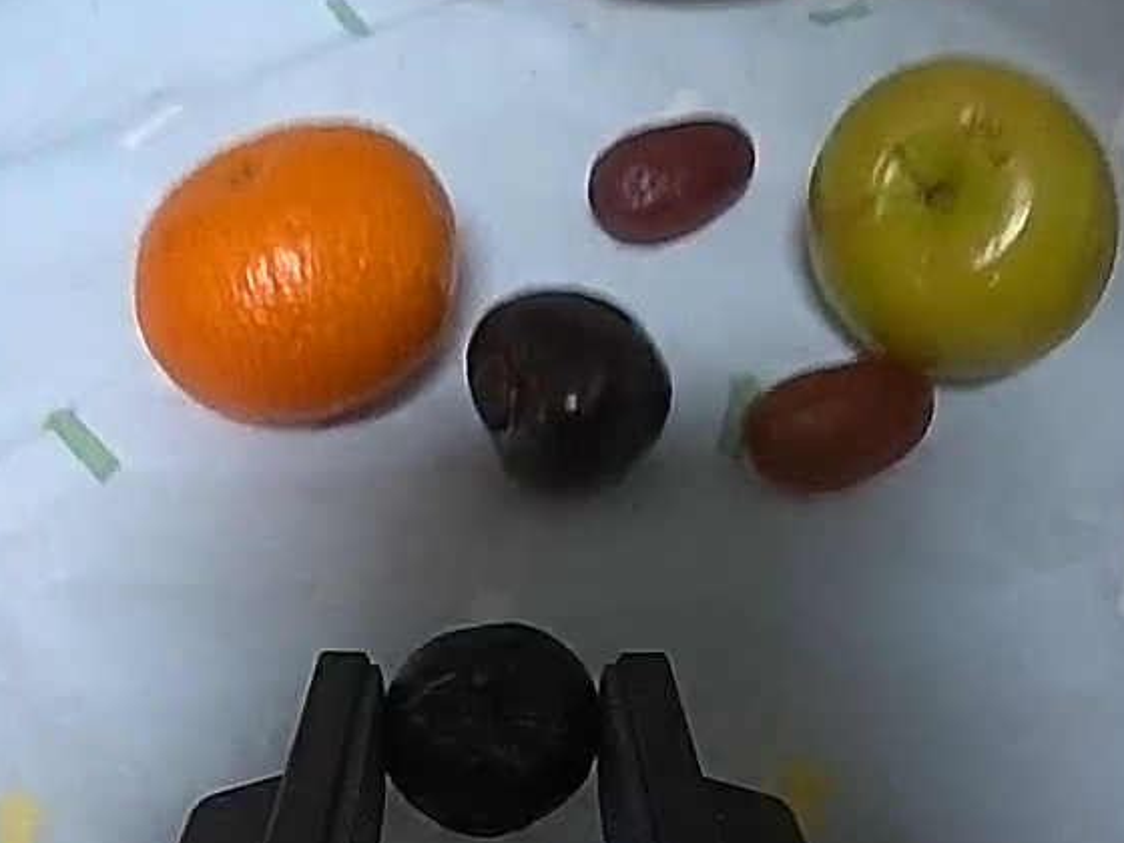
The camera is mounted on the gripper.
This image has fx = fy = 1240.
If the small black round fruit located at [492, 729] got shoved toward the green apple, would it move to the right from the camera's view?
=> yes
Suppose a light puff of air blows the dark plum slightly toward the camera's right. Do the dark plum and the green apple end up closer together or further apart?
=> closer together
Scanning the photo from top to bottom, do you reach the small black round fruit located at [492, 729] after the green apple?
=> yes
